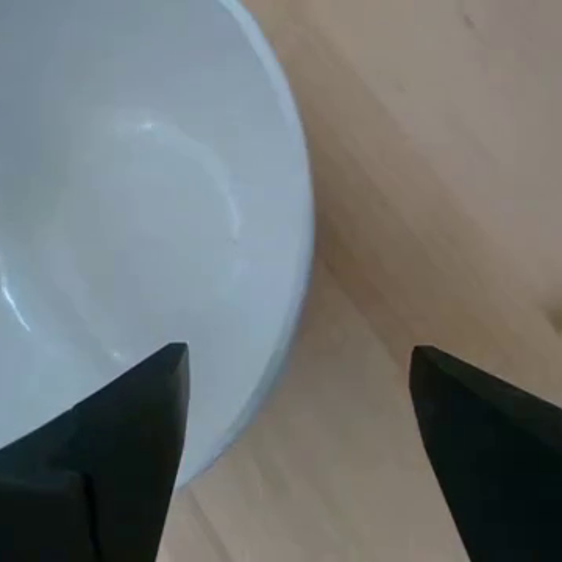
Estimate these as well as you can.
Distance from the fingertips to the white bowl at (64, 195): 0.114 m.
